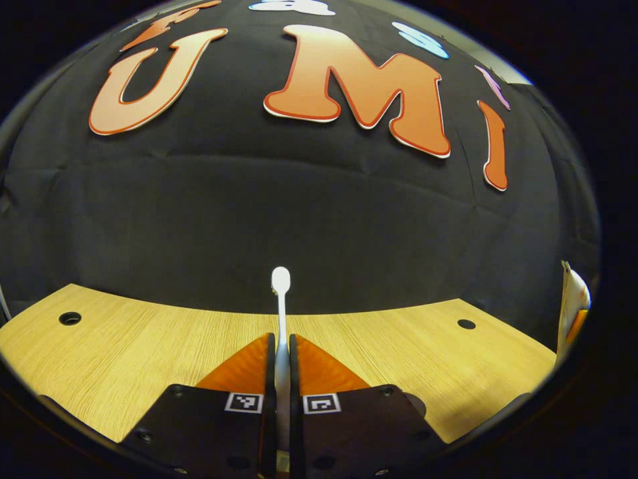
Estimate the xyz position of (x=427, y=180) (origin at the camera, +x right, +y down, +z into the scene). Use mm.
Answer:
(237, -139, 396)

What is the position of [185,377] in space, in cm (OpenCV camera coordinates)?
(-17.1, 22.1, 19.1)

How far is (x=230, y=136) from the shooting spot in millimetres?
276

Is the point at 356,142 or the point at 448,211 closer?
the point at 356,142

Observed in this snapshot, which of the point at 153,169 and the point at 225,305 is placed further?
the point at 225,305

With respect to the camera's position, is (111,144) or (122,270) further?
(122,270)

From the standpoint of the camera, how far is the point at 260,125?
0.281 metres

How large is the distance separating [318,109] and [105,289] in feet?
2.022

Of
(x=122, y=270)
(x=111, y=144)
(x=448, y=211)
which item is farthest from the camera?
(x=448, y=211)

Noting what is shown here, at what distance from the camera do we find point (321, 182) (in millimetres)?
337

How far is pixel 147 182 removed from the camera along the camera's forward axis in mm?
261

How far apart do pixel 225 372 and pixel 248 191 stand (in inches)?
11.58

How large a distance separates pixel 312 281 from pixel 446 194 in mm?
384

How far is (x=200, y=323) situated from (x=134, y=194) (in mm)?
302

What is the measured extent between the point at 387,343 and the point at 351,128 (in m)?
0.454

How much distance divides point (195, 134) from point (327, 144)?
215 millimetres

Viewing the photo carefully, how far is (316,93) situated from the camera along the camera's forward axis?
0.278m

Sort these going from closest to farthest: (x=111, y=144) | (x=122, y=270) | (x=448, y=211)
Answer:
(x=111, y=144) < (x=122, y=270) < (x=448, y=211)

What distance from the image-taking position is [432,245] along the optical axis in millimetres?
464

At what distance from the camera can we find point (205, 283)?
346mm

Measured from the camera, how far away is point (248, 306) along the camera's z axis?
386mm

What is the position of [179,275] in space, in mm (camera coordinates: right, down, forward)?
(-256, 78, 328)

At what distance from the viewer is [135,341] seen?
215mm
